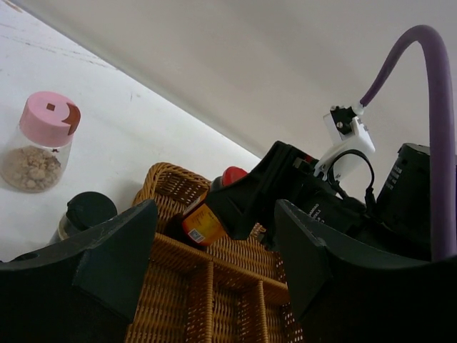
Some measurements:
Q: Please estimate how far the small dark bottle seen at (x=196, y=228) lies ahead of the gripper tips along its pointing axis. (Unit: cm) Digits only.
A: 8.1
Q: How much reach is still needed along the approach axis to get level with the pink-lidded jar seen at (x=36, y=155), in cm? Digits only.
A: 11.2
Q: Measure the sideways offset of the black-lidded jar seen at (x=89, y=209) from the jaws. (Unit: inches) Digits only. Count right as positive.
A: -4.3
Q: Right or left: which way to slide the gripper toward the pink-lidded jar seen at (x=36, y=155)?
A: left
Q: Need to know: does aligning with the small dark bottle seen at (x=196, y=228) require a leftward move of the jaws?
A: yep
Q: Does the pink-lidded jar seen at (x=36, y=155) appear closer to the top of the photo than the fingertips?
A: yep
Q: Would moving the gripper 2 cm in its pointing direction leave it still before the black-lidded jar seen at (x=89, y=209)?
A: yep
